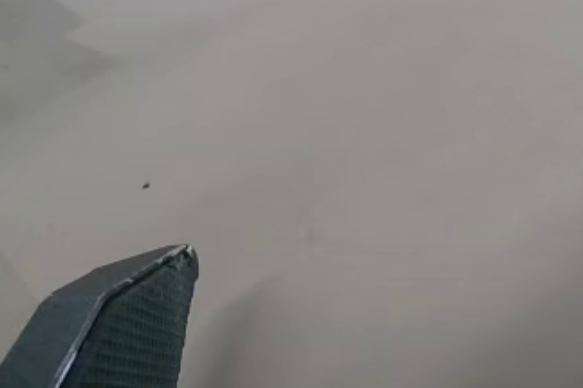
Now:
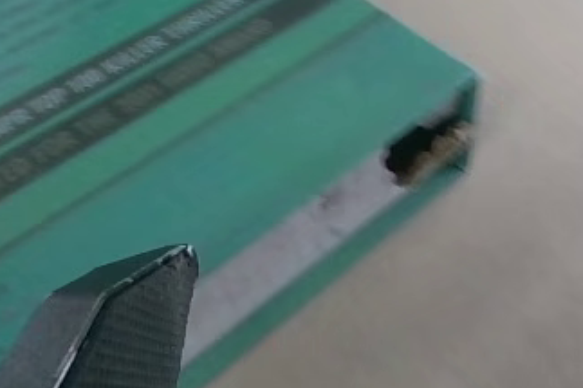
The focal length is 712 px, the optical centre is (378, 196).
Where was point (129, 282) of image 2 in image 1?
on the gripper
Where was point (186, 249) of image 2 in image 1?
on the gripper
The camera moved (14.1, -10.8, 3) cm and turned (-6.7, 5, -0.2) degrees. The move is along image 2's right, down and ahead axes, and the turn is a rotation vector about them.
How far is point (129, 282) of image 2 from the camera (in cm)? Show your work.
Match in image 1: it moves with the camera, so can't triangulate
Depth by eye ~ 7.9 cm
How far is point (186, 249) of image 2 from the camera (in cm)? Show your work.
Match in image 1: it moves with the camera, so can't triangulate
Depth by eye ~ 10.3 cm
